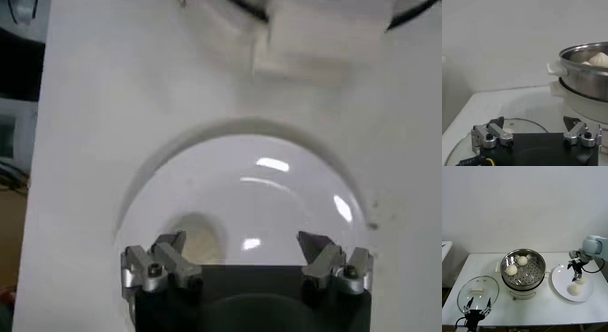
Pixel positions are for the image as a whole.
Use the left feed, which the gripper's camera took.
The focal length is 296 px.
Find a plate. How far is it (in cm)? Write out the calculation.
Location: (244, 189)
Edges: (134, 199), (356, 199)
Size in pixels = 356 - 134 = 222 px
Physical size ≈ 27.2 cm
Depth = focal length × physical size / size in pixels = 296 × 27.2 / 222 = 36.3 cm
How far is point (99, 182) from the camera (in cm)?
35.7
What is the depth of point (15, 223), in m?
0.832
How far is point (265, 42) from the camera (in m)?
0.290
